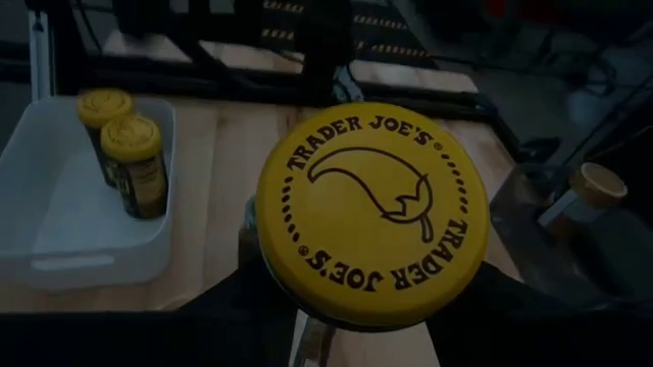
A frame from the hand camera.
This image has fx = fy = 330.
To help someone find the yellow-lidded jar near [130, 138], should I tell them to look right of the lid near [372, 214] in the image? no
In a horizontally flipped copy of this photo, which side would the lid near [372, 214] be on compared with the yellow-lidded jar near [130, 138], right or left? left
